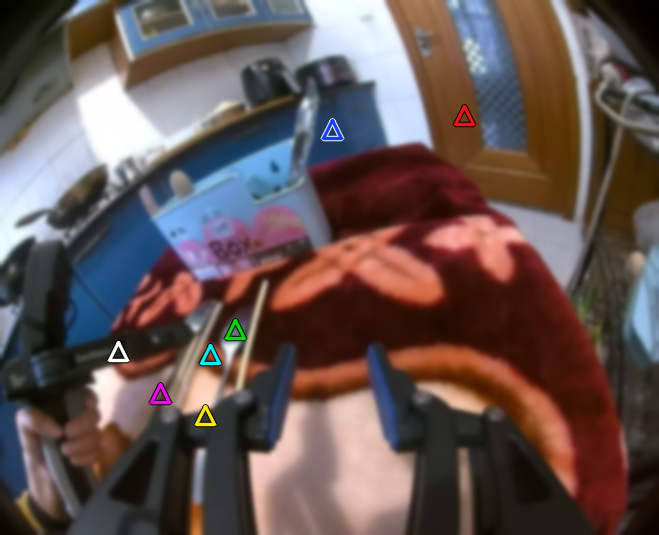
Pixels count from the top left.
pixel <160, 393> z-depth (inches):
6.9
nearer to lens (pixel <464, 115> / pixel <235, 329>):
pixel <235, 329>
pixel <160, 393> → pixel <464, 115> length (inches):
59.3
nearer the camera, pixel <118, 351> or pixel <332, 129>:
pixel <118, 351>
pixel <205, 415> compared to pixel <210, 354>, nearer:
pixel <205, 415>
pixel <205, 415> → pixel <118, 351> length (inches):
4.1
